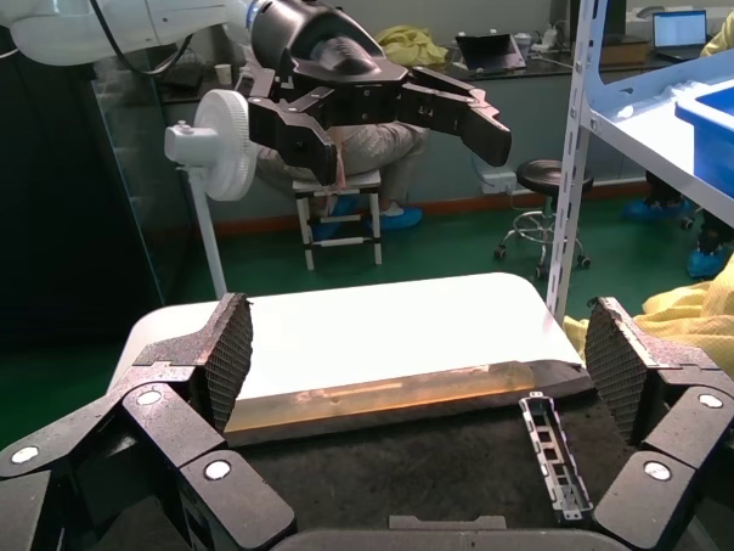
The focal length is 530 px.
How far away from the viewer does point (161, 29) sit? Reply in plain English.
I'd say 51.6 centimetres.
i need the depth for point (592, 7)
Reply in plain English.
Maybe 56.1 centimetres.
Could you work out the distance between point (733, 316) and point (88, 298)? Reply in plain English.
approx 192.2 centimetres
